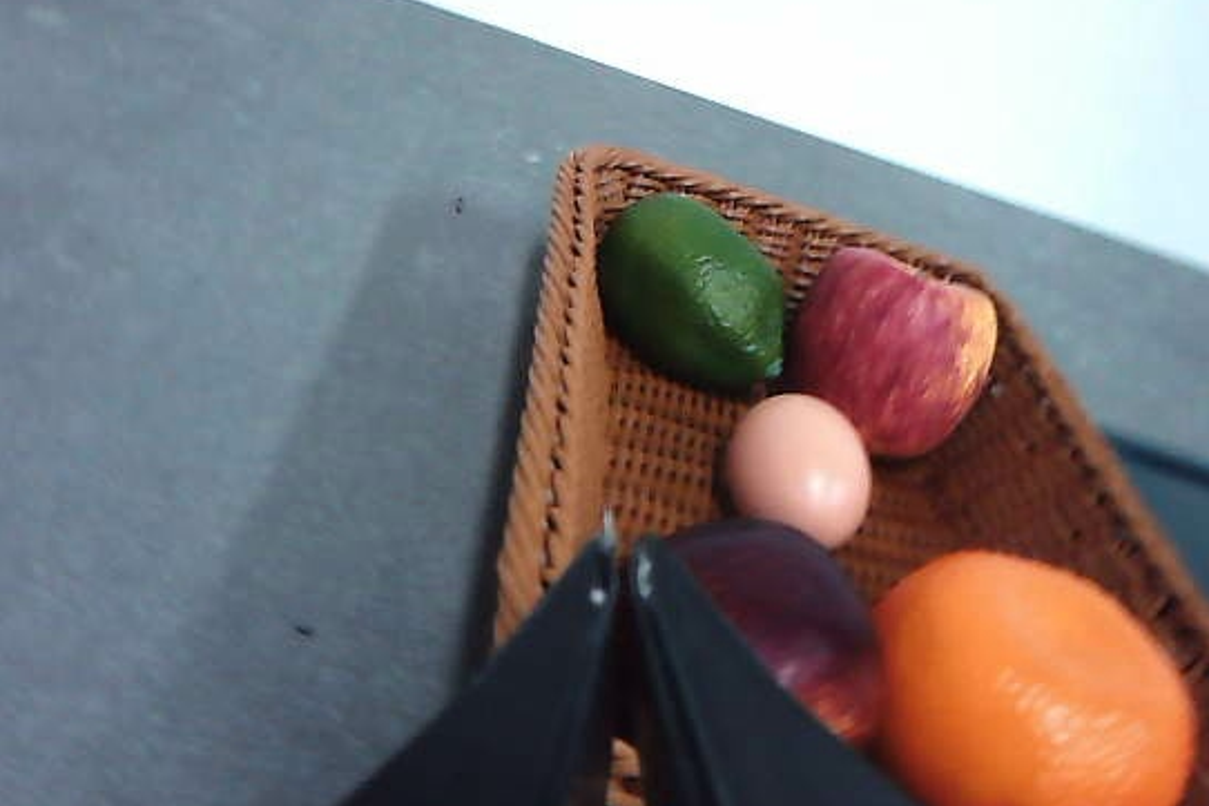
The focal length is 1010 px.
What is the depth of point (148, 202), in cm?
38.3
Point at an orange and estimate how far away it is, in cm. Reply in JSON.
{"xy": [1036, 697], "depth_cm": 22.2}
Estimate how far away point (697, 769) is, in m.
0.078
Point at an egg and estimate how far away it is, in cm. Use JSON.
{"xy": [797, 467], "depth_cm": 30.0}
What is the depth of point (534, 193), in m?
0.504
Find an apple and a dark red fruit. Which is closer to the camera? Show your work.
Apple: pixel (891, 349), depth ≈ 34.8 cm
Dark red fruit: pixel (792, 630), depth ≈ 21.1 cm
Compare the depths: 21.1 < 34.8
Closer to the camera: dark red fruit
